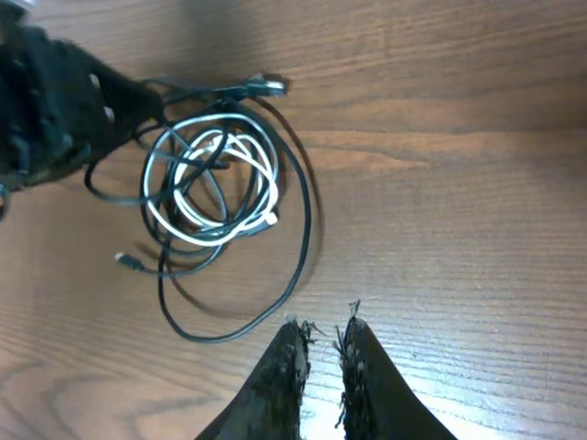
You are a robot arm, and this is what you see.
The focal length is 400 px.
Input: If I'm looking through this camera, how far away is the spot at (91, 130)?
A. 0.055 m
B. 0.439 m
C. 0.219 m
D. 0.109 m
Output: C
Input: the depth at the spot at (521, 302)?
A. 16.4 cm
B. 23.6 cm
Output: B
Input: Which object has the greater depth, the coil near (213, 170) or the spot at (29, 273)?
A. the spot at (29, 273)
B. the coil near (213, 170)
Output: A
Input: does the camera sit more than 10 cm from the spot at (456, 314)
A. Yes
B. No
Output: A
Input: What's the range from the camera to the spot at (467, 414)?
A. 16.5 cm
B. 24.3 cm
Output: B
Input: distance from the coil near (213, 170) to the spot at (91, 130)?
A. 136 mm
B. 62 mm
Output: A
